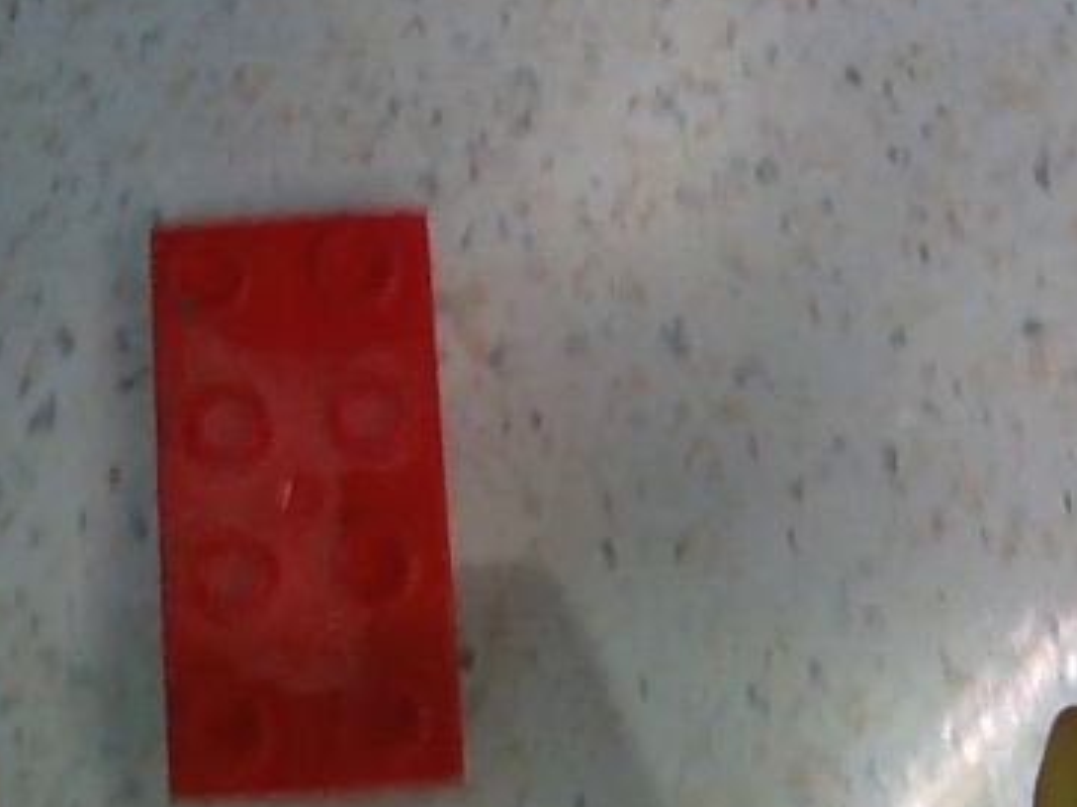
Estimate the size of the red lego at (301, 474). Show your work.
True size ≈ 6.2 cm
Endpoints: (288, 220), (318, 792)
Size in pixels = √((318 − 288)² + (792 − 220)²) = 573 px
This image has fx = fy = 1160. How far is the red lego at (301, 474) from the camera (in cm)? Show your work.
Distance from the camera = focal length × true size / size in pixels = 1160 × 6.2 / 573 = 12.6 cm
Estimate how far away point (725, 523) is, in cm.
14.5
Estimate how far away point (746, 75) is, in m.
0.153
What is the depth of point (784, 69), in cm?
15.4
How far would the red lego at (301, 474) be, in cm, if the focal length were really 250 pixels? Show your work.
Distance from the camera = focal length × true size / size in pixels = 250 × 6.2 / 573 = 2.7 cm
